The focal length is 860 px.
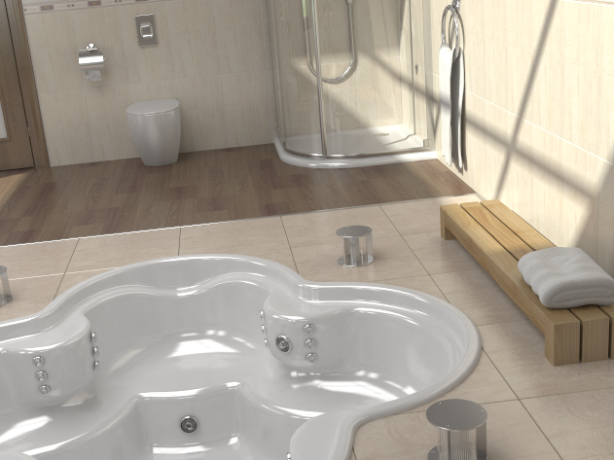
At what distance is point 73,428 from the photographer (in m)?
3.25

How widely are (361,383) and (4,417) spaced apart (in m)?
1.36

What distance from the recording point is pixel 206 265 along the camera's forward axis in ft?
12.4

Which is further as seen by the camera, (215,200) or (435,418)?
(215,200)

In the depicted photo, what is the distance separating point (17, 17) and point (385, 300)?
11.4 ft

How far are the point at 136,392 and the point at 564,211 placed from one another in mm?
1832

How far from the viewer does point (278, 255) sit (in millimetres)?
3760

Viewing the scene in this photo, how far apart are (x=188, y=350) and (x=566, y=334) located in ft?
5.79

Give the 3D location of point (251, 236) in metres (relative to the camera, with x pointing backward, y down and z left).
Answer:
(-4.03, 0.03, 0.26)

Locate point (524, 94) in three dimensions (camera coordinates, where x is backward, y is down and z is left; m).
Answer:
(-3.58, -0.56, -0.90)

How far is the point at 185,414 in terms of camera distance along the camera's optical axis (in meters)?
3.48

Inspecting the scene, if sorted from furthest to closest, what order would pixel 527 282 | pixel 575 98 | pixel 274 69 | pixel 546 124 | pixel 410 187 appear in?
pixel 274 69
pixel 410 187
pixel 546 124
pixel 575 98
pixel 527 282

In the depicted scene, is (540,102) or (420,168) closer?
(540,102)

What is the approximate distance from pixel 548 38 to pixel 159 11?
3.04 meters

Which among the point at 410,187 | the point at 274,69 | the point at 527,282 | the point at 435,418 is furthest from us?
the point at 274,69

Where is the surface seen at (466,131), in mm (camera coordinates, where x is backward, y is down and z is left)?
(-4479, -507, -821)

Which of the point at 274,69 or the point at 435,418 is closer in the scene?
the point at 435,418

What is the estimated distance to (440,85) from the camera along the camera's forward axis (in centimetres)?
462

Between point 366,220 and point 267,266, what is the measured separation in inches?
28.2

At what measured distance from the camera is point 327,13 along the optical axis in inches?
192

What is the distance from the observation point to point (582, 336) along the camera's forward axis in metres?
2.62

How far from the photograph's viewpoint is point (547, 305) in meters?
2.67

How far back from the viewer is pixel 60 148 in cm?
576
